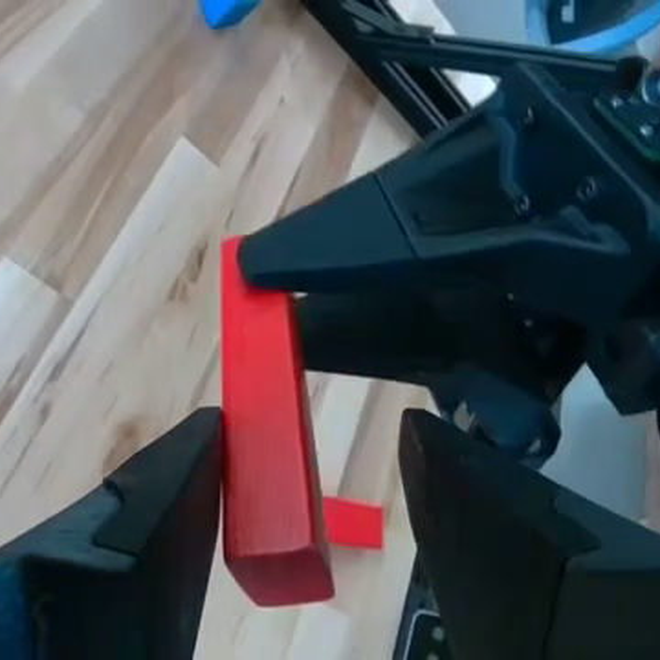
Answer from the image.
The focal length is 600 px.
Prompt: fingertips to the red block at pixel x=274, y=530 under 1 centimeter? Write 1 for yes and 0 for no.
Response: 0

